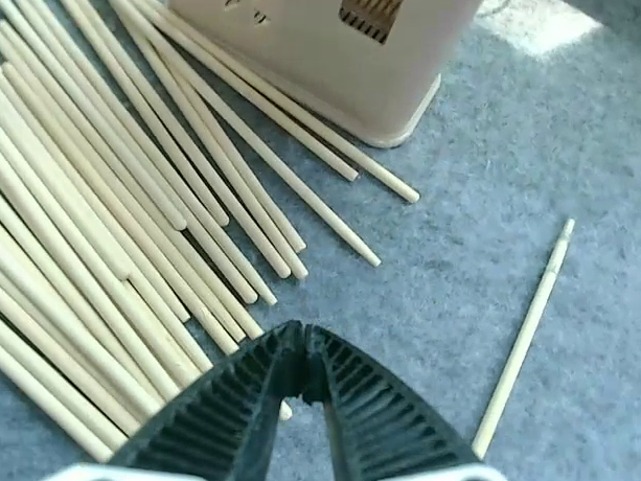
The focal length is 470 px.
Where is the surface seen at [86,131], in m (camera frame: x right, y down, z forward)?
(-0.103, -0.048, 0.212)

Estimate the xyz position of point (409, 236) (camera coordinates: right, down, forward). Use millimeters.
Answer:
(42, -2, 221)

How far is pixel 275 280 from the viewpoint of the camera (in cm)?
20.2

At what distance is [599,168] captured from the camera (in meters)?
0.261

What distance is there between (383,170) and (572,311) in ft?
0.367

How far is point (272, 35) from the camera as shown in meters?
0.214

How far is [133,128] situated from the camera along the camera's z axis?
21.7 centimetres

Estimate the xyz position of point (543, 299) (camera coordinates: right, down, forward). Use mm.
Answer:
(103, 27, 215)

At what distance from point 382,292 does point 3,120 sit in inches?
7.02

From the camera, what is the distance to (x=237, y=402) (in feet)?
0.313

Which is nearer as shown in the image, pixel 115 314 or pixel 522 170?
pixel 115 314

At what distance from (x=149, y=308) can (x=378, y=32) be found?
141mm

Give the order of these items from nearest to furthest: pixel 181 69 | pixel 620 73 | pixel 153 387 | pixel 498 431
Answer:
pixel 153 387, pixel 498 431, pixel 181 69, pixel 620 73

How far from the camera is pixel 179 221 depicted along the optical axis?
20.0cm

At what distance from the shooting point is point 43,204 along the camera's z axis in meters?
0.195

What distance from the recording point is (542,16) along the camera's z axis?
30.5 centimetres

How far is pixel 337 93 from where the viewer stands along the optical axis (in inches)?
8.83

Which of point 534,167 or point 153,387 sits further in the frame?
point 534,167

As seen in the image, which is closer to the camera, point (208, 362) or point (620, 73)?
point (208, 362)

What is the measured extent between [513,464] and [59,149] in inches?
9.13

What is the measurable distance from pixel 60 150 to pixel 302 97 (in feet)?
0.367

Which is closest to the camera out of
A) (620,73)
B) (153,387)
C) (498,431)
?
(153,387)

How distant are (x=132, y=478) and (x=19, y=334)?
0.442 feet
